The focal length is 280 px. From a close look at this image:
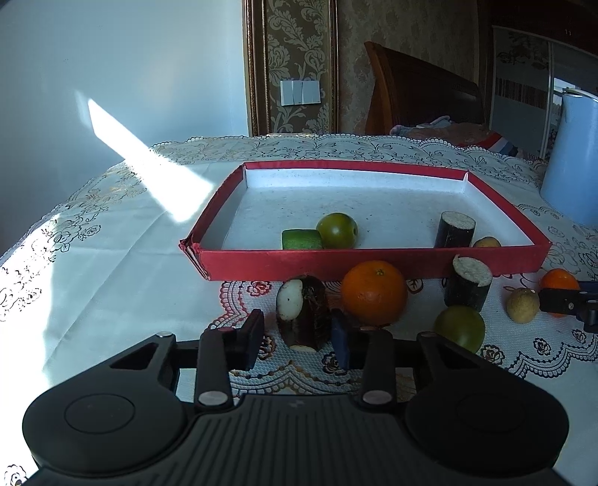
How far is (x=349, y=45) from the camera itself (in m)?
0.951

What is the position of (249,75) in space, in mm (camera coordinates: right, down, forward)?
(-140, -526, 724)

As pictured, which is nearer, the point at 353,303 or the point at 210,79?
the point at 353,303

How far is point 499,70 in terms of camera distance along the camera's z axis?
86.43 inches

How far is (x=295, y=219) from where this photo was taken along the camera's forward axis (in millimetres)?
283

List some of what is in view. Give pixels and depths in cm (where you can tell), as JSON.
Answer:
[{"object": "green fruit", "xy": [459, 327], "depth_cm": 13.2}, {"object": "red tray", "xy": [268, 266], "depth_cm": 18.9}, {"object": "dark sugarcane stub", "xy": [453, 228], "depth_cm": 20.2}, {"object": "dark water chestnut", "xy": [302, 314]}, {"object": "tan longan", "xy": [486, 243], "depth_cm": 19.7}]

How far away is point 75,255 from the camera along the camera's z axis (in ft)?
0.777

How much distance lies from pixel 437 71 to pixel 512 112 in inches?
81.12

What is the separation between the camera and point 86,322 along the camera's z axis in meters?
0.163

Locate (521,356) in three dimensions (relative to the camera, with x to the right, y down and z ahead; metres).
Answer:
(0.156, 0.074, 0.135)

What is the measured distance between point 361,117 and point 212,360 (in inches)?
52.03

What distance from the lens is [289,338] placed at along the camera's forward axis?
136 mm

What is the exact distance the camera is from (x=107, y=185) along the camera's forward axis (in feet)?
1.337

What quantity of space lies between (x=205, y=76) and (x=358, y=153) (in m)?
0.566

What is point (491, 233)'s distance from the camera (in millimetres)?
258

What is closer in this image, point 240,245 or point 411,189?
point 240,245

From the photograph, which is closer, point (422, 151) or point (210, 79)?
point (422, 151)

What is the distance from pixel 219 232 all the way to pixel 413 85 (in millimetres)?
1415
